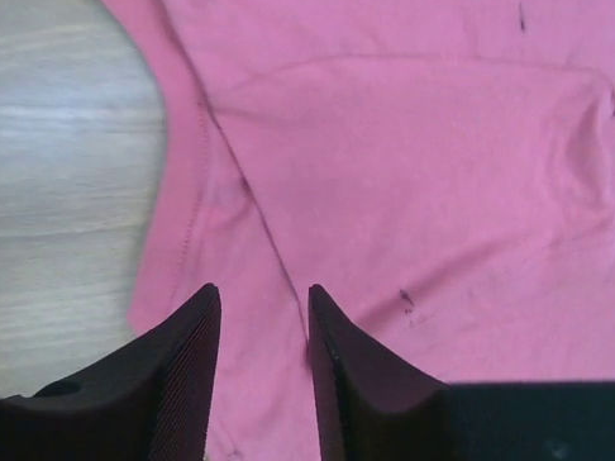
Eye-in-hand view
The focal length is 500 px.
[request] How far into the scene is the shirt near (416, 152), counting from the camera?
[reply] 26.0 centimeters
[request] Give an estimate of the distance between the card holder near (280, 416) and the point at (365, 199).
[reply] Not in view
